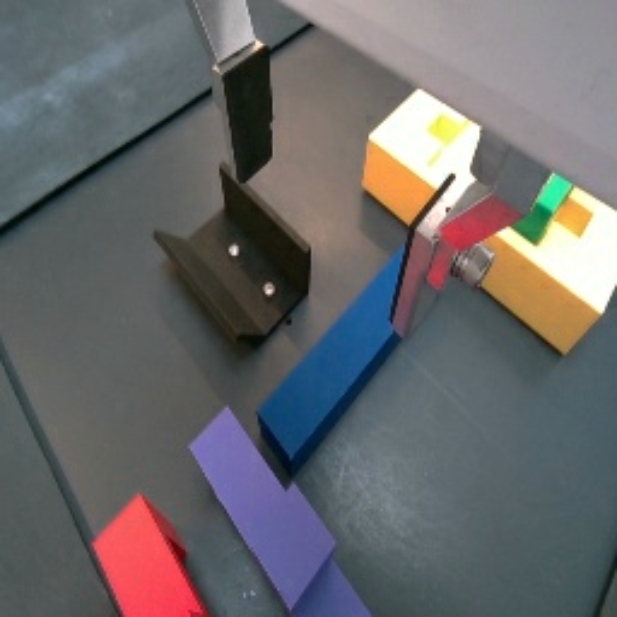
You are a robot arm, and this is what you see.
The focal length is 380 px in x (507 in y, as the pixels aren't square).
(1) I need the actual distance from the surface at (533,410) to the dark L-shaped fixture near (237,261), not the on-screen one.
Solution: 0.280 meters
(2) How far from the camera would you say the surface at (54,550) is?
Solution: 0.248 meters
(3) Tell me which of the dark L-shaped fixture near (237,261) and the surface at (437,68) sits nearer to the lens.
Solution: the surface at (437,68)
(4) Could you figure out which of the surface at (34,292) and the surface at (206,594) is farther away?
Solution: the surface at (34,292)
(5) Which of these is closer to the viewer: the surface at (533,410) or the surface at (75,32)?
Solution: the surface at (533,410)
